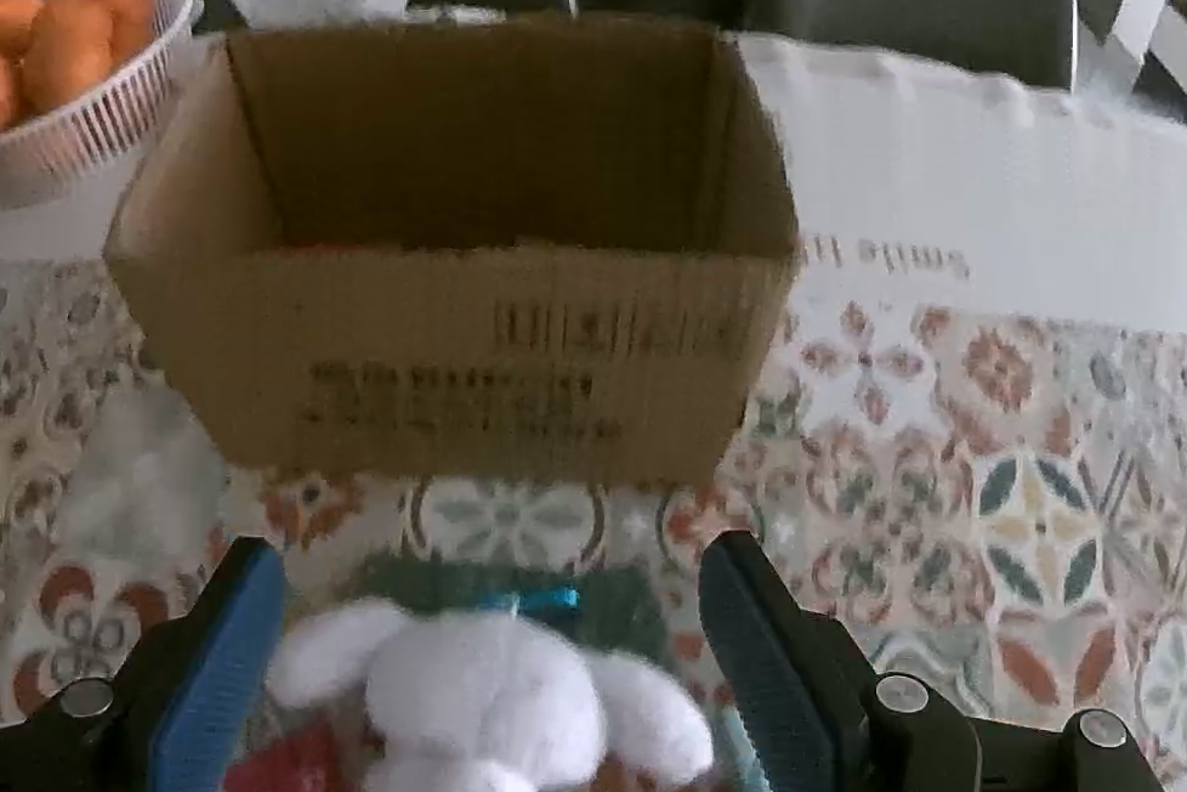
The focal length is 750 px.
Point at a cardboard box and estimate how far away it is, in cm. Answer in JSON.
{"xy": [555, 272], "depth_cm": 22.0}
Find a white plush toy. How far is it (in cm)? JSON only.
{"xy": [488, 711], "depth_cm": 21.0}
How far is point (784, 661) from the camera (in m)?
0.084
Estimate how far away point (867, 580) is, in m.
0.296
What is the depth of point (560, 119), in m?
0.340
